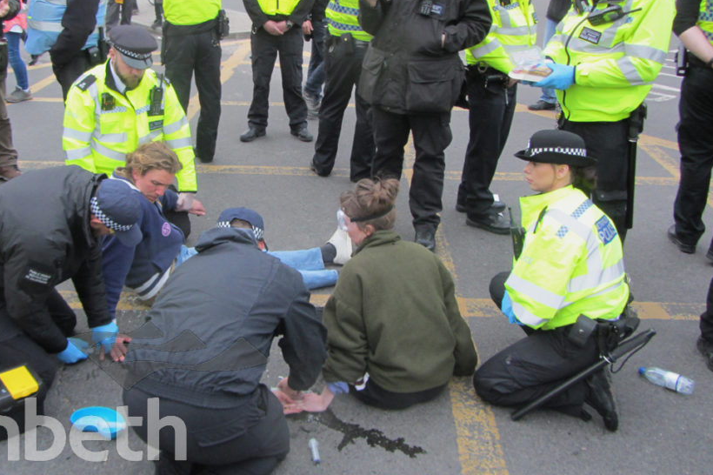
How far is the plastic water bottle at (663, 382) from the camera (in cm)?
345.5
